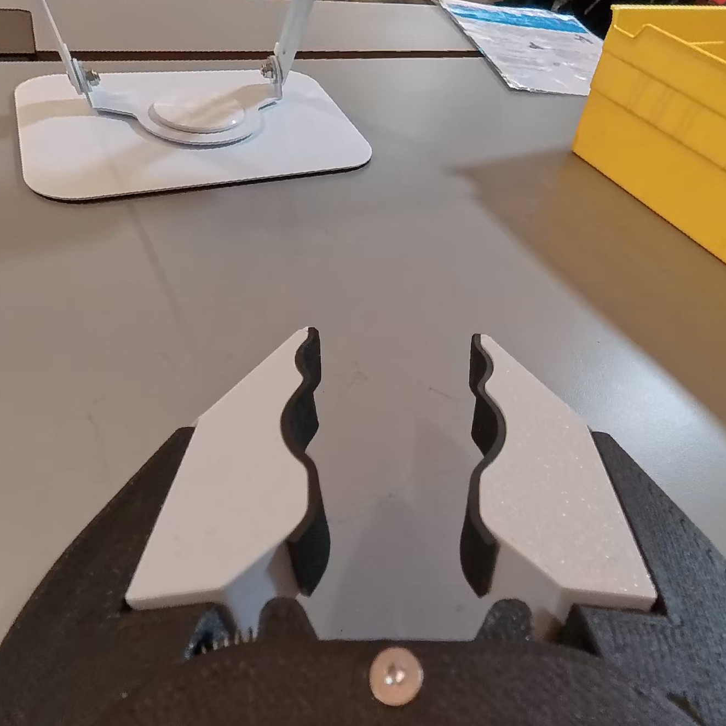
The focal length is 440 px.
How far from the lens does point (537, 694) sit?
1.81 inches

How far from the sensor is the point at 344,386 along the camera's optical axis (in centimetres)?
21.6

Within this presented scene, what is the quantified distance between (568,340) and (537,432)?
181 mm

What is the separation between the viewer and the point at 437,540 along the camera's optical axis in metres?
0.17

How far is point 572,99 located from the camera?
474mm

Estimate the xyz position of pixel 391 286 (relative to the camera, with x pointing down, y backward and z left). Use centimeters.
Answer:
(-4.5, -26.3, -1.8)

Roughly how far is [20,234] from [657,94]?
1.391ft

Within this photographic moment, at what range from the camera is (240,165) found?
320mm

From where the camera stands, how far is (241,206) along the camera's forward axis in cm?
29.7

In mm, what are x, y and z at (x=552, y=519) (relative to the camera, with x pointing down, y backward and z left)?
(26, -70, -32)

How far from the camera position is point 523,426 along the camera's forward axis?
9.0 centimetres

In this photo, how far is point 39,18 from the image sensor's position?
1.450 feet

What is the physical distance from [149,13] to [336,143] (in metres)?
0.29

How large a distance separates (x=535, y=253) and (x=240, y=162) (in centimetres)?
21.4

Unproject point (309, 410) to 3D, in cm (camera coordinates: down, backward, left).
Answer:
(1.1, -10.0, 1.1)

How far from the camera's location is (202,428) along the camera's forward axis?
0.10m
